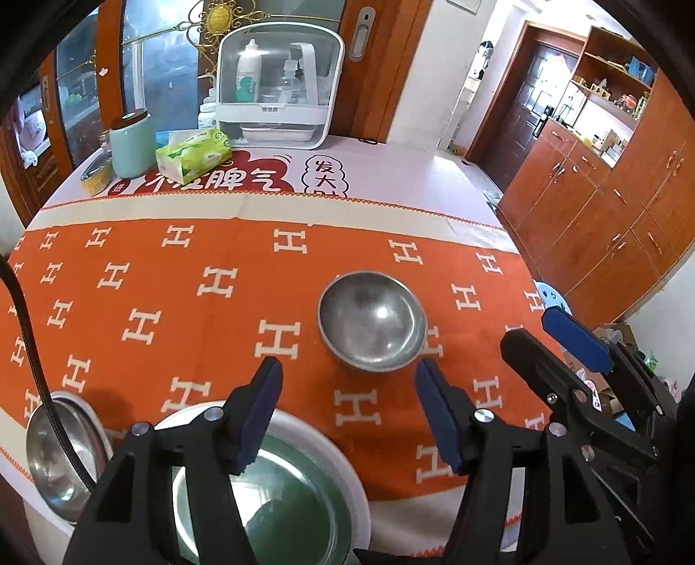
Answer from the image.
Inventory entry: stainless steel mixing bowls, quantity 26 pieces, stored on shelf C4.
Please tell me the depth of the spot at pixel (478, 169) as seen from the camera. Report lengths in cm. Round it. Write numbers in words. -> Two hundred seventy-one centimetres.
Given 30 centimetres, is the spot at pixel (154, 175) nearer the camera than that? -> No.
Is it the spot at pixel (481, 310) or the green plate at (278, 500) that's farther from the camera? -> The spot at pixel (481, 310).
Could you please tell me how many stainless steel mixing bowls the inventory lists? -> The inventory lists 26 pieces.
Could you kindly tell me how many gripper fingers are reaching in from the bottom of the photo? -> There are two gripper fingers.
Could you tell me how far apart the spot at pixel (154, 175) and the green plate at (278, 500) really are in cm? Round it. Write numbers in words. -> Fifty-nine centimetres.
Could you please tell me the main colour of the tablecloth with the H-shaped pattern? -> Orange
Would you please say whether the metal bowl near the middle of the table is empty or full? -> Empty
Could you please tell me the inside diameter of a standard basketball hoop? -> 18 inches (about 46 cm)
